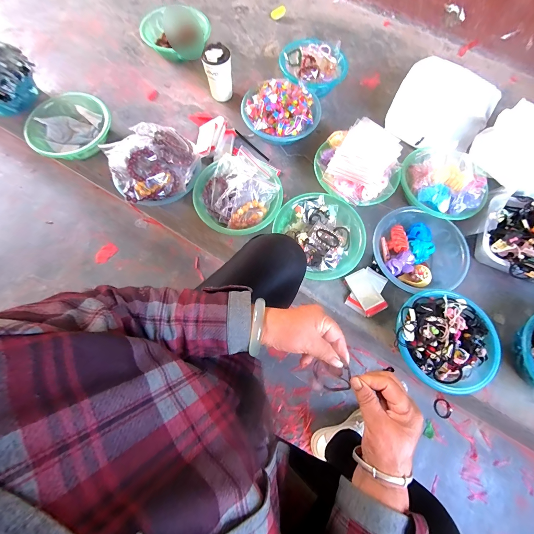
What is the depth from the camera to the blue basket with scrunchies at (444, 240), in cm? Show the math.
Edges: (372, 251), (469, 251)
Actual span parallel to the image plane ≈ 26.4 cm
Apparent span = 469 - 372 = 97 px
Focal length ≈ 260 px
Depth = focal length * actual span / apparent span = 260 * 26.4 / 97 = 70.8 cm
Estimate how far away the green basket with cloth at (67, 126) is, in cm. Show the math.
Edges: (24, 126), (110, 126)
Actual span parallel to the image plane ≈ 26.4 cm
Apparent span = 110 - 24 = 86 px
Depth = focal length * actual span / apparent span = 260 * 26.4 / 86 = 79.8 cm
